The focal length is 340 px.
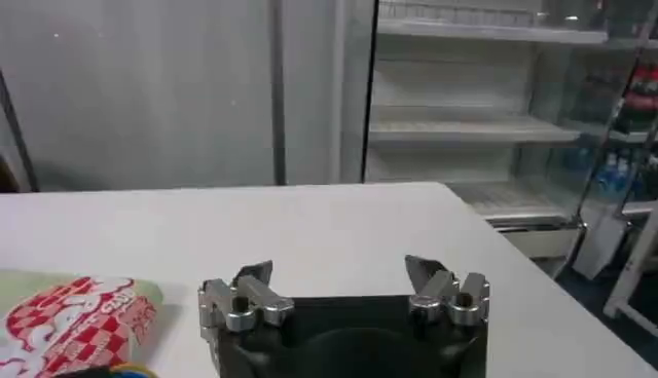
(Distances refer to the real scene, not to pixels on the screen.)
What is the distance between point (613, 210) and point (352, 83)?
4.032ft

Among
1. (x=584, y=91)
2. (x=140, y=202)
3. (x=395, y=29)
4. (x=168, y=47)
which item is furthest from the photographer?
(x=168, y=47)

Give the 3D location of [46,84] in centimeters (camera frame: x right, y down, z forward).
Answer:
(-133.9, -51.7, 157.4)

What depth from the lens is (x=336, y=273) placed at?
1.340 feet

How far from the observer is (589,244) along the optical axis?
1516 mm

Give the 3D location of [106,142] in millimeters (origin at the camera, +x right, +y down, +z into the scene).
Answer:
(-1154, -270, 1716)

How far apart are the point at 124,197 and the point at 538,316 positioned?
61.5 centimetres

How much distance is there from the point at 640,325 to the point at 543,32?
1127 millimetres

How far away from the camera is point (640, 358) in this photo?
31.4cm

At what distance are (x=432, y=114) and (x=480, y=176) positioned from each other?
0.493 metres

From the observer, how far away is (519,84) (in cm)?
166.3

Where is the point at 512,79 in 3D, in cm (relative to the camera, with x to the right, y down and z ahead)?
(87.5, -56.5, 164.9)

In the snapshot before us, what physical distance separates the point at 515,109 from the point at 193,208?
5.489ft

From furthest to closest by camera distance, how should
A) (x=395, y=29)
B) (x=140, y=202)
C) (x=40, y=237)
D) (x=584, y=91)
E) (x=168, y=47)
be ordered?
(x=168, y=47)
(x=584, y=91)
(x=395, y=29)
(x=140, y=202)
(x=40, y=237)

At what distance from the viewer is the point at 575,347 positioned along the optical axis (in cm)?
32.3

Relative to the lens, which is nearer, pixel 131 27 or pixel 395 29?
pixel 395 29

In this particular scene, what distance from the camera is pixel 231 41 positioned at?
1629 mm

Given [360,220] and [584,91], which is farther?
[584,91]

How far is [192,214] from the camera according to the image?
52.3 cm

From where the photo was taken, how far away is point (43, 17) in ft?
4.827

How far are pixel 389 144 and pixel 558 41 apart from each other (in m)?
0.763

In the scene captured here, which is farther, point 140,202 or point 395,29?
point 395,29

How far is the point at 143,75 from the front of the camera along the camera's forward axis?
1.621 m
